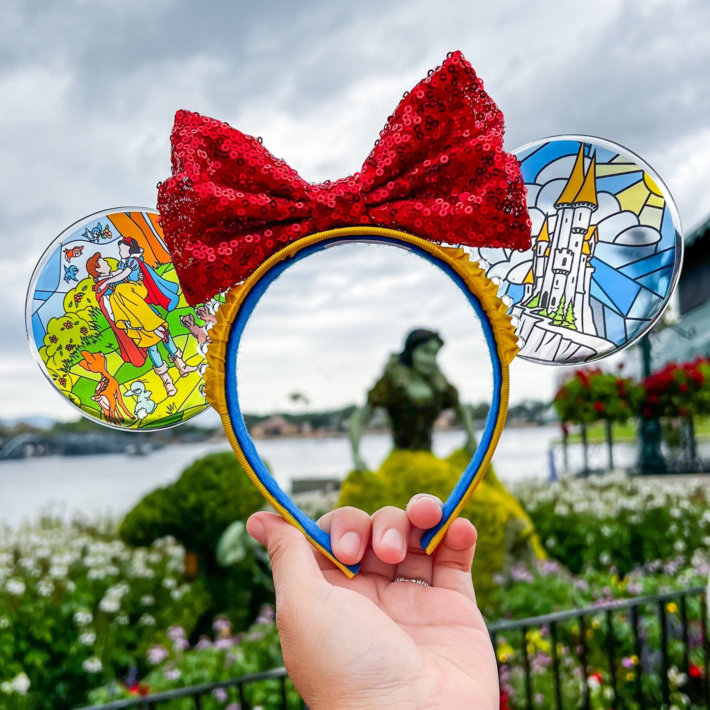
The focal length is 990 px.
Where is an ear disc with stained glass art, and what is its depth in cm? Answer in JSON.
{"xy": [587, 250], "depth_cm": 42.5}
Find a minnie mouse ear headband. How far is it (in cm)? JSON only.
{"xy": [384, 201], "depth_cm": 40.1}
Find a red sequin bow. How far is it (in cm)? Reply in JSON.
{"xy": [390, 185], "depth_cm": 39.9}
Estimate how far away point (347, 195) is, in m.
0.40
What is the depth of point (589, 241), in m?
0.43
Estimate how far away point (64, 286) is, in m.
0.43
